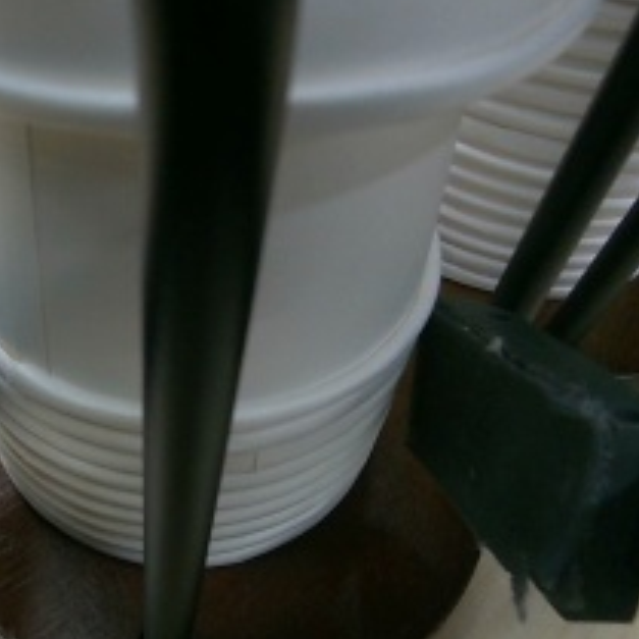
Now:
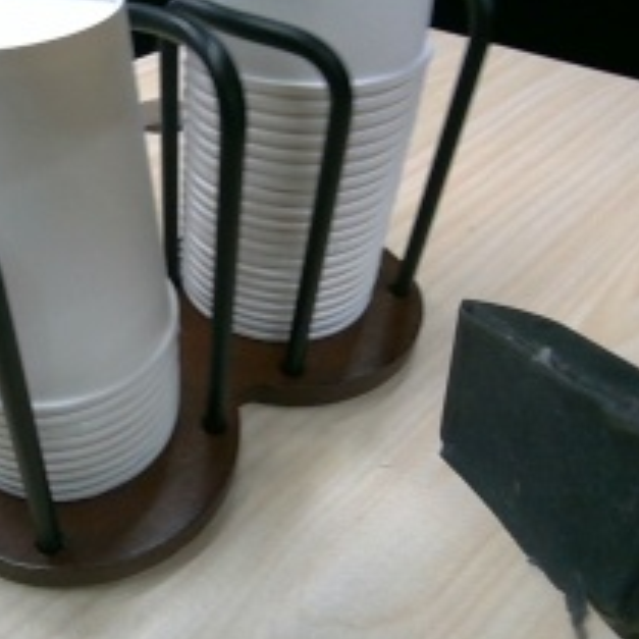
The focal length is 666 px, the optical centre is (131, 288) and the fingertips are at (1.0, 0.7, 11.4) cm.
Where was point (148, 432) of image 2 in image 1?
[351, 465]
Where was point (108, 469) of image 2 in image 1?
[280, 522]
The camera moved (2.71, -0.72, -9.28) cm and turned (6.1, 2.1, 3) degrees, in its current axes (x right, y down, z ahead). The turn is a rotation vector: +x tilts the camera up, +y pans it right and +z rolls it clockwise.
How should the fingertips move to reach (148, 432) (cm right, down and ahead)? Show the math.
Match in image 1: (351, 465)
Lens distortion: small
Corrected for the turn = (351, 465) rotated by (-6.1, -2.1, -3) degrees = (342, 529)
Parallax in x = 342 - 148 = 194 px
Pixels from centre = 342 - 131 = 211 px
Depth = (focal length × move right - pixels from centre × move ahead) / parallax = (666 × 2.71 - 211 × (-9.28)) / 194 = (1804.86 - (-1958.08)) / 194 = 3762.94 / 194 = 19.4 cm
Right of the camera = (x - centre x) × depth / focal length = (148 - 131) × 19.4 / 666 = 0.5 cm
Down from the camera = (y - centre y) × depth / focal length = (432 - 288) × 19.4 / 666 = 4.2 cm
Offset = (right, down, depth) - fingertips = (0.5, 4.2, 19.4) - (1.0, 0.7, 11.4) = (-0.5, 3.5, 8.0) cm
Between the fingers? no
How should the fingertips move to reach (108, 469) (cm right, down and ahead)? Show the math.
Match in image 1: (280, 522)
Lens distortion: small
Corrected for the turn = (280, 522) rotated by (-6.1, -2.1, -3) degrees = (275, 595)
Parallax in x = 275 - 108 = 167 px
Pixels from centre = 275 - 131 = 144 px
Depth = (focal length × move right - pixels from centre × move ahead) / parallax = (666 × 2.71 - 144 × (-9.28)) / 167 = (1804.86 - (-1336.32)) / 167 = 3141.18 / 167 = 18.8 cm
Right of the camera = (x - centre x) × depth / focal length = (108 - 131) × 18.8 / 666 = -0.6 cm
Down from the camera = (y - centre y) × depth / focal length = (469 - 288) × 18.8 / 666 = 5.1 cm
Offset = (right, down, depth) - fingertips = (-0.6, 5.1, 18.8) - (1.0, 0.7, 11.4) = (-1.6, 4.4, 7.4) cm
Between the fingers? no
